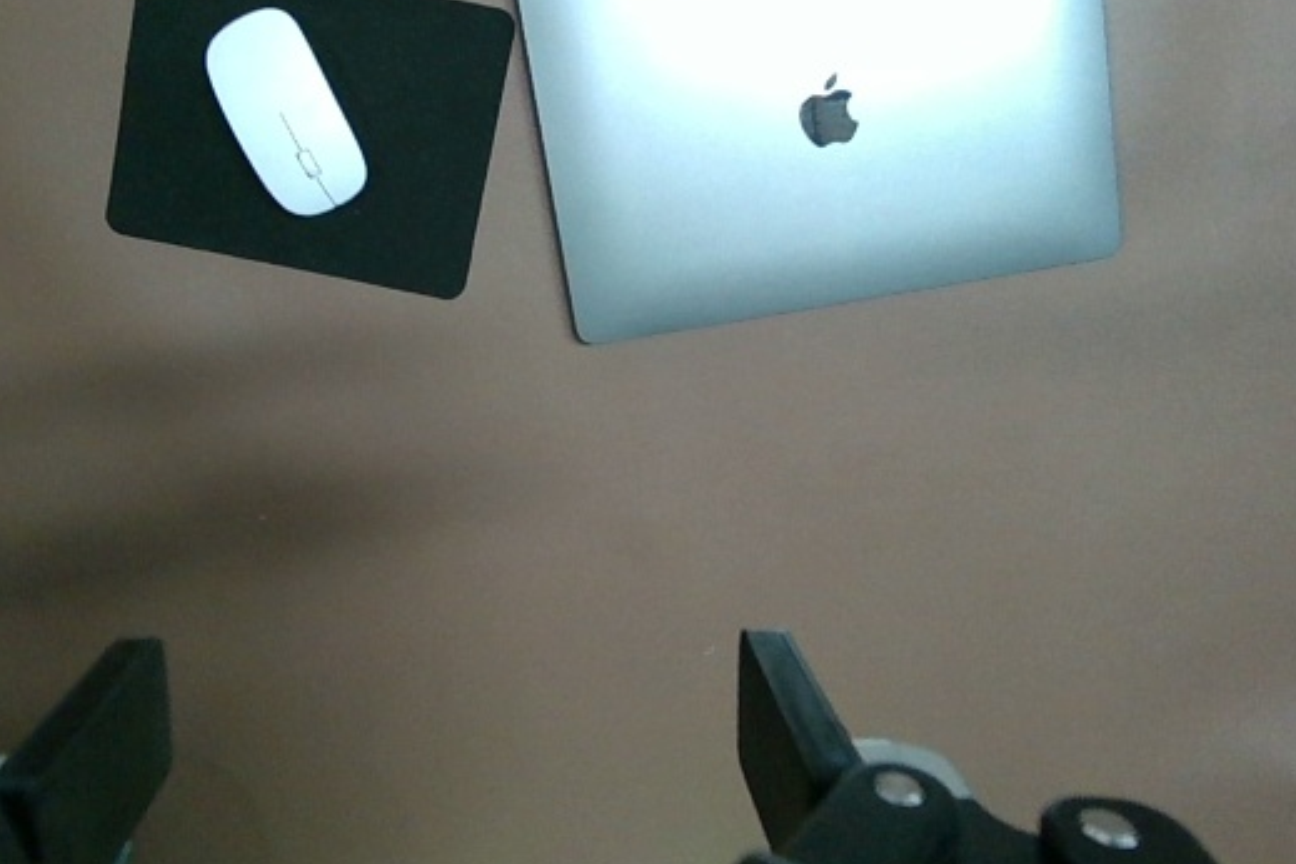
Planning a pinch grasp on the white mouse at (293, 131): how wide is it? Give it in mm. 56 mm
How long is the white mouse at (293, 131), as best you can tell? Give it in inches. 4.3 in
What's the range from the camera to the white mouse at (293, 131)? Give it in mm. 513 mm
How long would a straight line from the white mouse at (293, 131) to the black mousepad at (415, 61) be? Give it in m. 0.076 m
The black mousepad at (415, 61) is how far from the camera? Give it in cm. 52.6 cm
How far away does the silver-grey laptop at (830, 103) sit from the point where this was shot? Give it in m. 0.517 m
